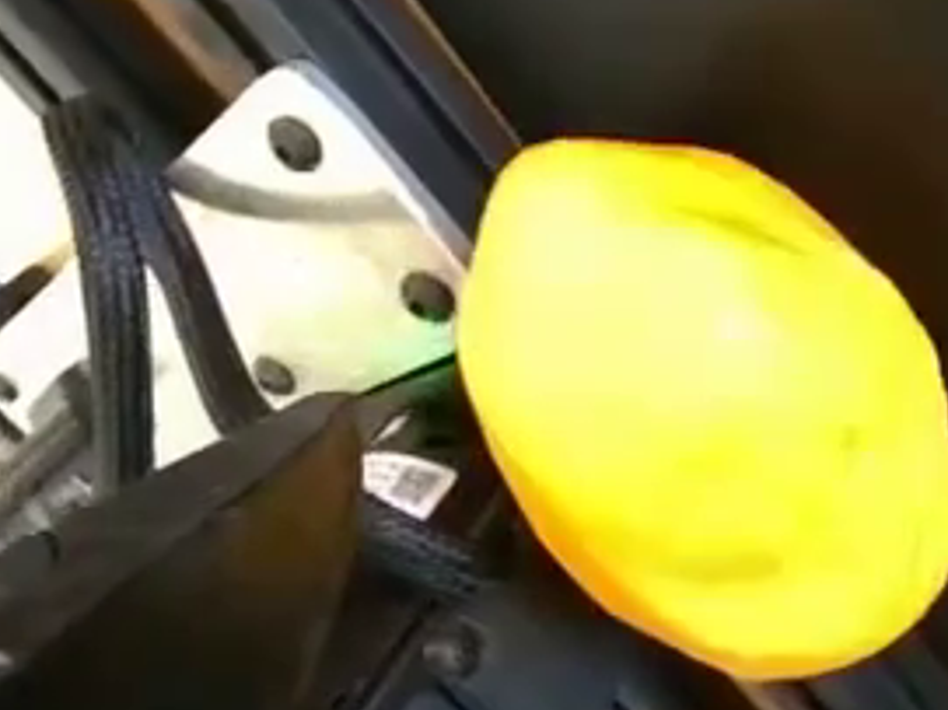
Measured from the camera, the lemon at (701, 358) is 12.1 centimetres away.
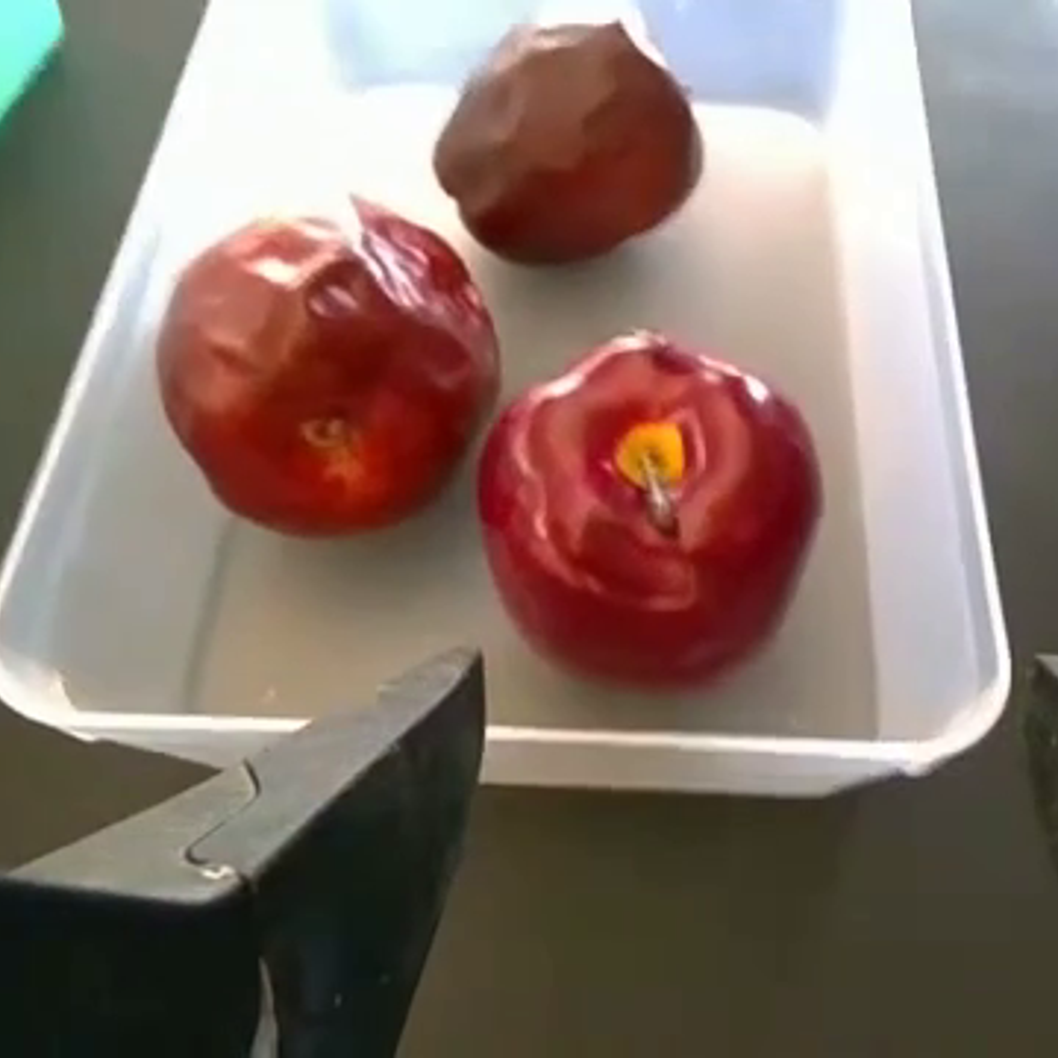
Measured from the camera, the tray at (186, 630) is 22.4 centimetres away.
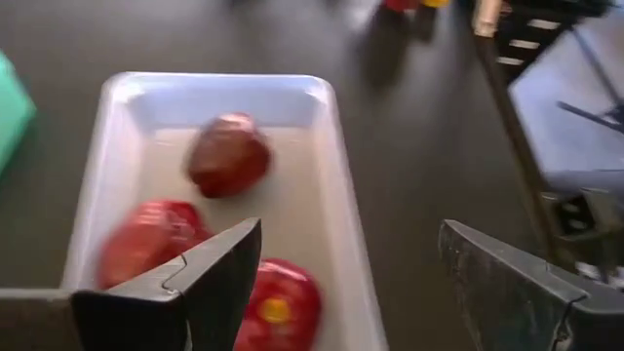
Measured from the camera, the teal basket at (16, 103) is 28.1 centimetres away.
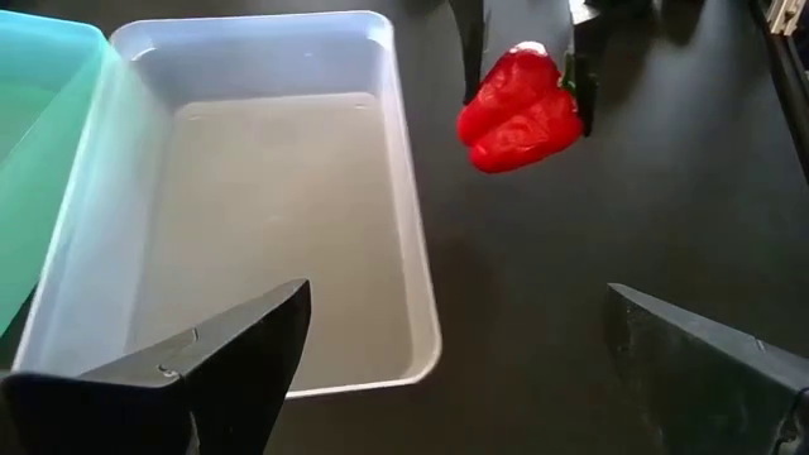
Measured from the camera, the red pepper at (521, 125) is 23.0 centimetres away.
